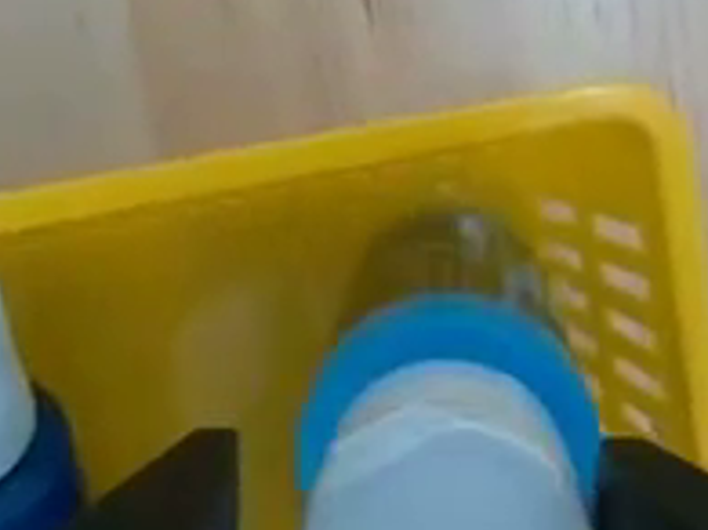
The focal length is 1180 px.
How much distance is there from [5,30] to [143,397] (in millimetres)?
68

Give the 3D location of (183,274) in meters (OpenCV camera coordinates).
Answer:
(-0.030, 0.002, 0.203)

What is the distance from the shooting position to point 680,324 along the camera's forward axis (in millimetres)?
151

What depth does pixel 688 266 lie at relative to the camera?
5.85 inches

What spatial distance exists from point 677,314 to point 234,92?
8.7cm

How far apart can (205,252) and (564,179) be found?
63 millimetres

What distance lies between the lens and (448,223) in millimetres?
183

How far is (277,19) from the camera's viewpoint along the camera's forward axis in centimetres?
19.9

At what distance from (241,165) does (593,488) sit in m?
0.06

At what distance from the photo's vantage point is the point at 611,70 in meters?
0.20

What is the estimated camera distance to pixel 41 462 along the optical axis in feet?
0.52

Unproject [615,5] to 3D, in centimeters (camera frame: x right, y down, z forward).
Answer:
(4.3, -4.3, 19.8)

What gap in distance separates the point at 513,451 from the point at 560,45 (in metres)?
0.12

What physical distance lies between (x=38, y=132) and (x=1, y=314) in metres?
0.06

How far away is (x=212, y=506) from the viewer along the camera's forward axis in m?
0.09

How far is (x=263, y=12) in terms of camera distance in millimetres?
199

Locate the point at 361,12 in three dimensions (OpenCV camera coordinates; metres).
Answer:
(0.001, -0.042, 0.199)

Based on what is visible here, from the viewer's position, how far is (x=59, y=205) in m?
0.15
